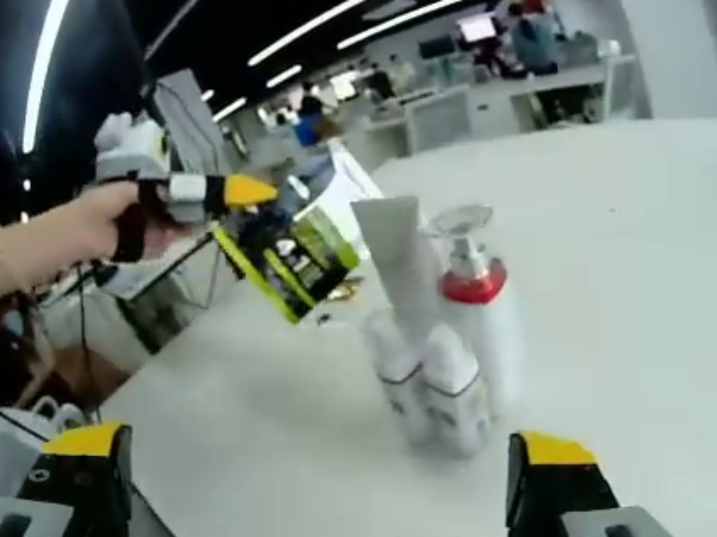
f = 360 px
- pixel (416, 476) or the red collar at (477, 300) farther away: pixel (416, 476)
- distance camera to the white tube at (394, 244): 23.2 cm
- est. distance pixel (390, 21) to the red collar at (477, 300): 606.8 cm
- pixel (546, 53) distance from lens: 322.7 cm
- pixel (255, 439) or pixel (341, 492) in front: pixel (341, 492)
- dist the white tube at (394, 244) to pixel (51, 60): 332.9 cm
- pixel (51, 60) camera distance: 170.9 cm
